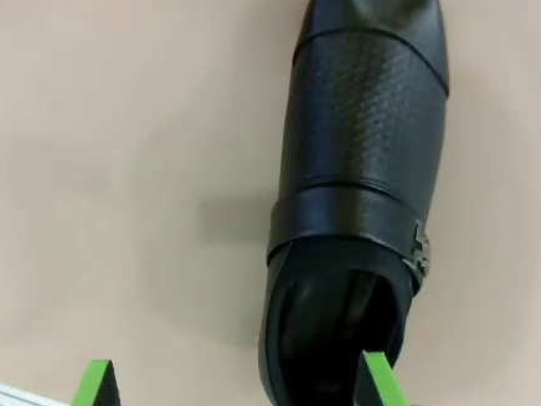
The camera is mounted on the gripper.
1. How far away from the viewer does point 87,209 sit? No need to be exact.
11in.
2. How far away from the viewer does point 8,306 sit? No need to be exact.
12in.
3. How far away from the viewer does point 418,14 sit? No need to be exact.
8in.
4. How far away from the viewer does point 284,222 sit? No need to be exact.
8in.
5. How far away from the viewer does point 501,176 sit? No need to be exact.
10in.
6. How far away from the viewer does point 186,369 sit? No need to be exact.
12in.
